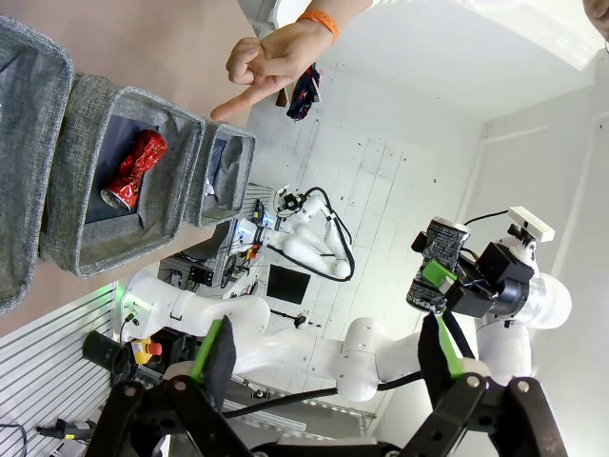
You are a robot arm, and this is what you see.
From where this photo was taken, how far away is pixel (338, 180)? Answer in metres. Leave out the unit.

3.72

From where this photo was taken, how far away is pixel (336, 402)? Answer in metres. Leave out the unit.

4.18

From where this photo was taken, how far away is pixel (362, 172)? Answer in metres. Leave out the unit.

3.70

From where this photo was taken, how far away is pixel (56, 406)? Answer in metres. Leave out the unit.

0.57

